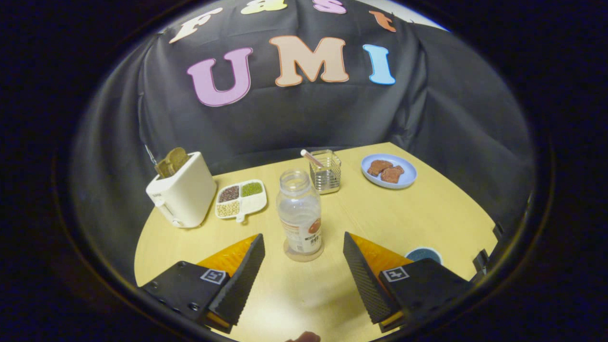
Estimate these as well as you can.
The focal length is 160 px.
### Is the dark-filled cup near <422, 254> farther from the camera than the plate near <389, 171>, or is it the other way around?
The plate

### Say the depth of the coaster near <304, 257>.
About 25.1 cm

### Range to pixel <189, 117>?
About 51.8 cm

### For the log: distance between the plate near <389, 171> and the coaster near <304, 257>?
About 39.8 cm

